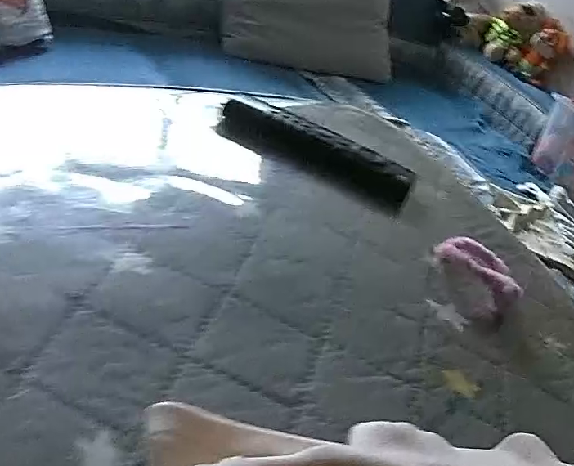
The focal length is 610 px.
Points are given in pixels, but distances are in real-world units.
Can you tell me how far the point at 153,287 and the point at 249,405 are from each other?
0.081m

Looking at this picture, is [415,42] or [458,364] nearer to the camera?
[458,364]

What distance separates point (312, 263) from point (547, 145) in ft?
5.415

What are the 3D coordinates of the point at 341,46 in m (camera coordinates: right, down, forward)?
(0.178, -0.612, 1.911)

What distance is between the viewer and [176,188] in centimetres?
38.1

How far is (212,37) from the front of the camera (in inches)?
72.34

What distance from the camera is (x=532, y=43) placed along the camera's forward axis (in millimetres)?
2037

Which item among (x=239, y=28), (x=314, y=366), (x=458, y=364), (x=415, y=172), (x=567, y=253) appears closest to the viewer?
(x=314, y=366)

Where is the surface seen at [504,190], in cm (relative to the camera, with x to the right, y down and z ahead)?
(57.0, -13.1, 153.7)

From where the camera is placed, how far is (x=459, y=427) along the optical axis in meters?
0.291

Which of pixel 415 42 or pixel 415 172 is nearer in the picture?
pixel 415 172

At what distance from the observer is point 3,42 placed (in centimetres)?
125.1

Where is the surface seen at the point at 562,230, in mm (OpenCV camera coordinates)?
(693, -34, 1436)

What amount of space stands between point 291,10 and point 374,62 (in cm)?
33.7

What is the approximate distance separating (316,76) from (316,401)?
1.652 meters

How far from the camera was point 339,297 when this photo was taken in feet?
1.130

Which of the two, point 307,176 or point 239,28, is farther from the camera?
point 239,28

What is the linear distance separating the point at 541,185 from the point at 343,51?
741 mm

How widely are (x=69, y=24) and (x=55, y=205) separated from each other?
146.6 centimetres

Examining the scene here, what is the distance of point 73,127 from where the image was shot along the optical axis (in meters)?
0.405

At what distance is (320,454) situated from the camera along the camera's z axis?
0.206 metres

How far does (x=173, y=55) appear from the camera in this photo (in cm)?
160.0

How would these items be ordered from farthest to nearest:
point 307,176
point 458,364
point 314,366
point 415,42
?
point 415,42
point 307,176
point 458,364
point 314,366
